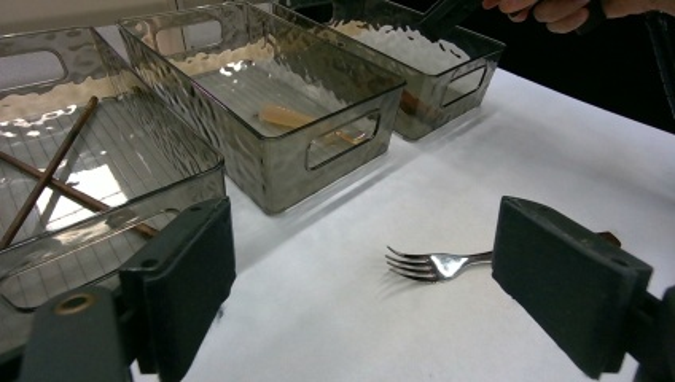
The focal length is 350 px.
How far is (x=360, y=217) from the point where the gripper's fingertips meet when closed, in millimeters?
172

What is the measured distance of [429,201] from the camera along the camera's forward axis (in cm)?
30.6

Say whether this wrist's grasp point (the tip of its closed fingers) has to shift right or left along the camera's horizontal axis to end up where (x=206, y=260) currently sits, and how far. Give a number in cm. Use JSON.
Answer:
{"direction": "left", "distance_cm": 4.0}

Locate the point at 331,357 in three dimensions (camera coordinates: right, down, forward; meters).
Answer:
(-0.003, 0.097, 0.202)

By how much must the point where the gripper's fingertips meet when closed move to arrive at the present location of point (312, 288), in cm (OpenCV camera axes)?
(-2.6, 5.8, 12.0)

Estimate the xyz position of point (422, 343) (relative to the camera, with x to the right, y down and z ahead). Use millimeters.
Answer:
(53, 94, 213)

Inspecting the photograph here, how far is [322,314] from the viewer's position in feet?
0.725

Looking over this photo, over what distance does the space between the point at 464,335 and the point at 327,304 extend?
0.293 feet

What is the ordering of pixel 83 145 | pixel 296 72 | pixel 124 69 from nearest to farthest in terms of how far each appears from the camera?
pixel 124 69, pixel 83 145, pixel 296 72

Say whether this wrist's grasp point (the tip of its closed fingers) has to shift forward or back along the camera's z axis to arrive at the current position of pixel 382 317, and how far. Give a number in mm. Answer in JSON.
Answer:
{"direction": "forward", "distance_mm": 110}

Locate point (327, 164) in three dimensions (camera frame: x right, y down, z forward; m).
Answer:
(-0.008, -0.022, 0.285)

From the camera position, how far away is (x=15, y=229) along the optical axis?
232 mm

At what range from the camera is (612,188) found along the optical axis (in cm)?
34.6

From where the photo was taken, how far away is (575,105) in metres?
0.475

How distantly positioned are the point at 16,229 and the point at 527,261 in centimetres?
30.4

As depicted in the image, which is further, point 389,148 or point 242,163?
point 389,148

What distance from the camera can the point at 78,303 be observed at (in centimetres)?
5.8

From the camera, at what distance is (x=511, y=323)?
8.95 inches

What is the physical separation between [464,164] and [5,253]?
343mm

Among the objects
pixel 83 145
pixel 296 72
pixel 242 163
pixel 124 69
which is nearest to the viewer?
pixel 242 163

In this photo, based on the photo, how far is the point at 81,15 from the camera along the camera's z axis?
0.548 metres

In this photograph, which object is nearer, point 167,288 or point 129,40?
point 167,288

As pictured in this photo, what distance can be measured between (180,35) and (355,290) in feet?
1.150

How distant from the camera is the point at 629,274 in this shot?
0.200ft

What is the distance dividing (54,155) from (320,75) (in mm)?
262

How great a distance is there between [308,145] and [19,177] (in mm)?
238

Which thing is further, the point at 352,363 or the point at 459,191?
the point at 459,191
